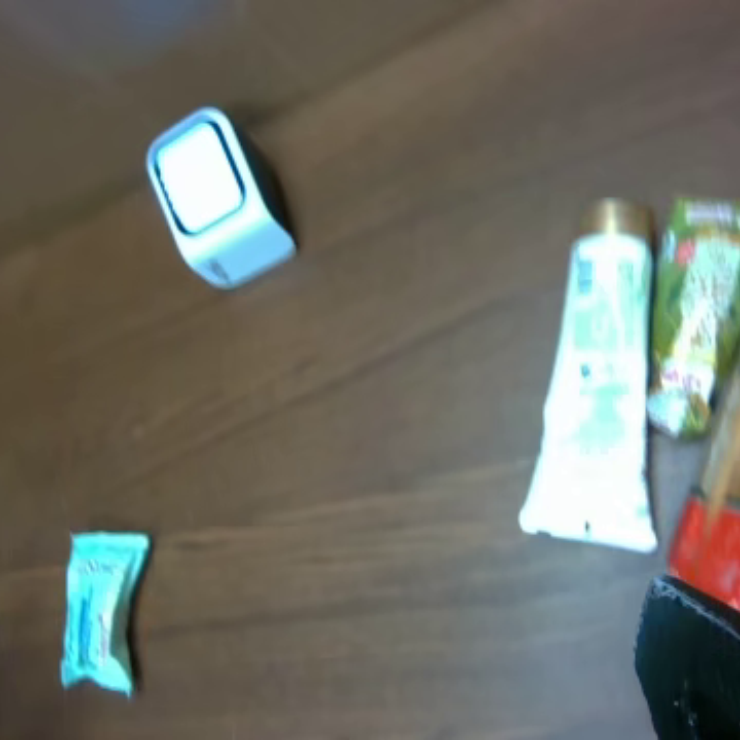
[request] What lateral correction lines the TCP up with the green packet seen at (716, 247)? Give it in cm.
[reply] 22.9 right
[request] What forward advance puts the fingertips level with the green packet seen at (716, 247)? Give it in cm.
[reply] 30.0
